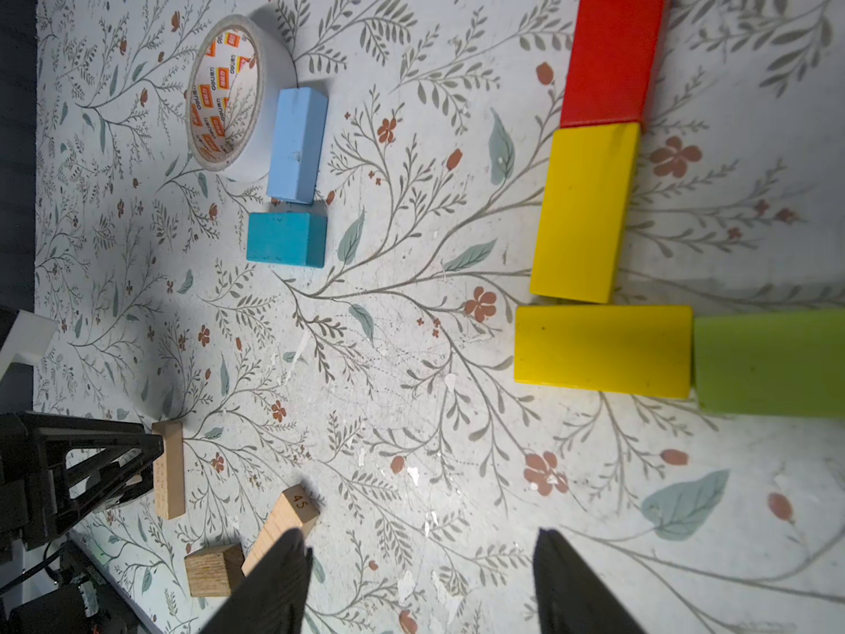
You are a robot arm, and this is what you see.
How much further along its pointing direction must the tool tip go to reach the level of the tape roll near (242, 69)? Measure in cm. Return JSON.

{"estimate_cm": 27.0}

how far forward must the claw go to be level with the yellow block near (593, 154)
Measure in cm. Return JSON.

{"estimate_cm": 9.4}

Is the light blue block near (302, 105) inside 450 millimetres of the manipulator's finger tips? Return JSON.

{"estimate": true}

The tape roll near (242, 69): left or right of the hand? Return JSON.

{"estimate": "left"}

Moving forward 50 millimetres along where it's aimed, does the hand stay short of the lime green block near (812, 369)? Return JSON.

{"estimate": false}

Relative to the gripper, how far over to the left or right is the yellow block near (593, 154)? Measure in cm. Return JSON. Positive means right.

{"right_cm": 6.2}

